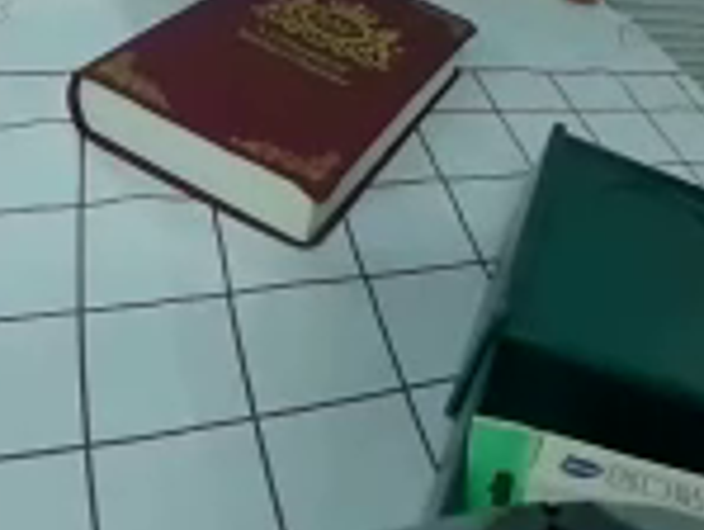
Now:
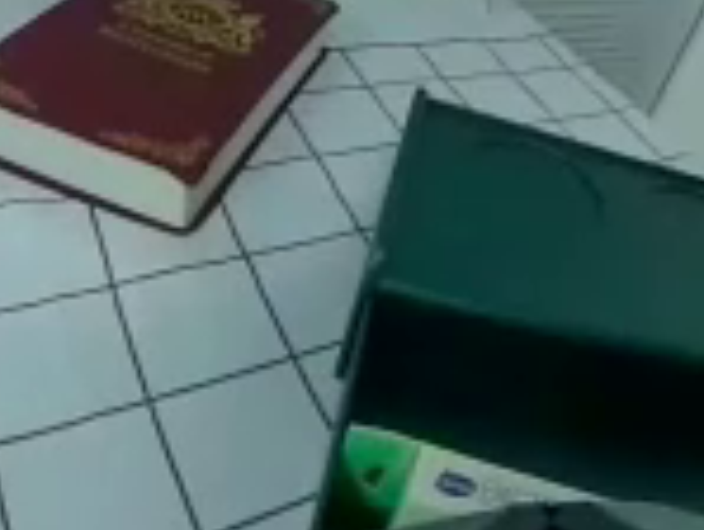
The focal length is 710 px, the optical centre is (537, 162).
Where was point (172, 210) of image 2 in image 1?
[296, 222]
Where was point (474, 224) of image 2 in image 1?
[602, 270]
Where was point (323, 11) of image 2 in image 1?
[460, 32]
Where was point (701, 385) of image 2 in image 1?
out of view
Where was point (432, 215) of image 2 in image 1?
[560, 256]
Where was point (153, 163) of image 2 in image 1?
[281, 173]
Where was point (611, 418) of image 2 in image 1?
out of view
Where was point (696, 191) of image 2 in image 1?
out of view
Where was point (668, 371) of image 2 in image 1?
out of view
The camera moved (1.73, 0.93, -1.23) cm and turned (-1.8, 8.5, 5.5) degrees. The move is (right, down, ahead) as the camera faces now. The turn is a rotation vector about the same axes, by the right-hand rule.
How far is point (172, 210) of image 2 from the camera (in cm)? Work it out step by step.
Match in image 1: (296, 222)
Lens distortion: too large to triangulate
Depth by eye ≈ 34.0 cm
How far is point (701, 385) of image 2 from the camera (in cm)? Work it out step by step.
Match in image 1: out of view, so can't triangulate
Depth by eye ≈ 32.2 cm
